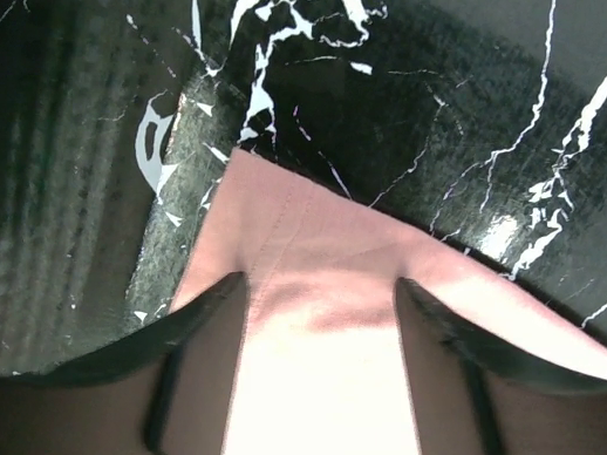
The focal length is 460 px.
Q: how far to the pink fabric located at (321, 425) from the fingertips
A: about 2.6 in
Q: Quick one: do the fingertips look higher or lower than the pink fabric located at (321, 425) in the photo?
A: higher
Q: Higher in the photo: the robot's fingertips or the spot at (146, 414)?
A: the robot's fingertips
